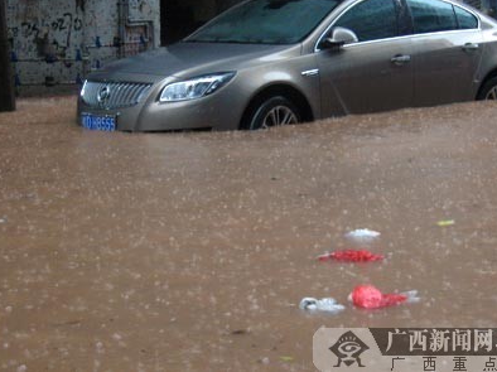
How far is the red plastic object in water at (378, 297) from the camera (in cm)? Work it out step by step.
Opposite edges: (349, 297), (408, 297)
Real size ≈ 25.4 cm
Size in pixels = 408 − 349 = 59 px
Focal length ≈ 1230 px
Distance = focal length × real size ÷ size in pixels = 1230 × 25.4 ÷ 59 = 529.5 cm
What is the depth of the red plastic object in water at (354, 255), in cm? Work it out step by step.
Opposite edges: (318, 257), (382, 257)
Real size ≈ 31.9 cm
Size in pixels = 382 − 318 = 64 px
Distance = focal length × real size ÷ size in pixels = 1230 × 31.9 ÷ 64 = 613.1 cm
